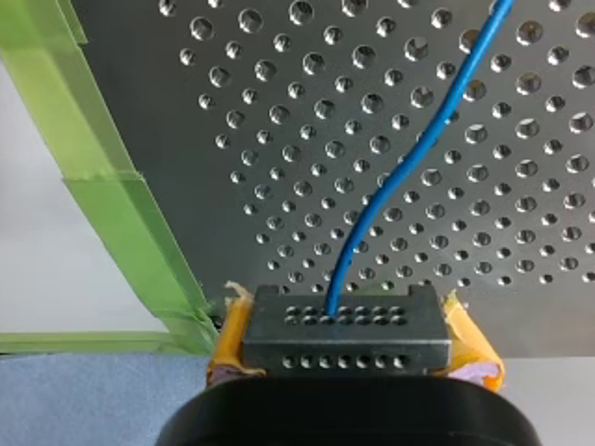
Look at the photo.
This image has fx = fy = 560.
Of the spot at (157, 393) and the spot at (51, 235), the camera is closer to the spot at (51, 235).
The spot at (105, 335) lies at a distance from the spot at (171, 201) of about 156 millimetres.
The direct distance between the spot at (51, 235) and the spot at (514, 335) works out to 270 millimetres.
